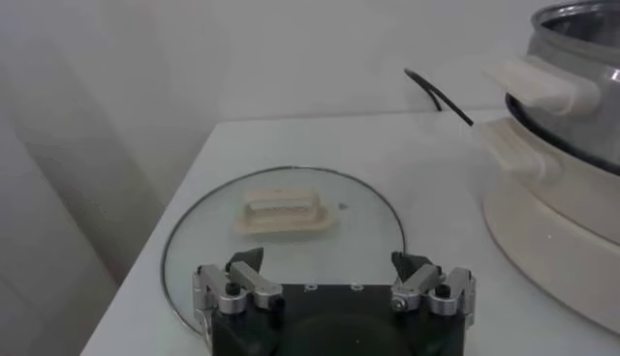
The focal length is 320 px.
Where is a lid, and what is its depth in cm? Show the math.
Pixel: (339, 254)
Edge pixels: (161, 268), (394, 210)
Size in the image = √((394 - 161)² + (268 - 210)²) = 240 px
Physical size ≈ 28.7 cm
Distance from the camera = focal length · physical size / size in the image = 320 · 28.7 / 240 = 38.3 cm
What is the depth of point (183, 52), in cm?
57.4
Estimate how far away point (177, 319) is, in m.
0.312
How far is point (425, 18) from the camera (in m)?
0.541
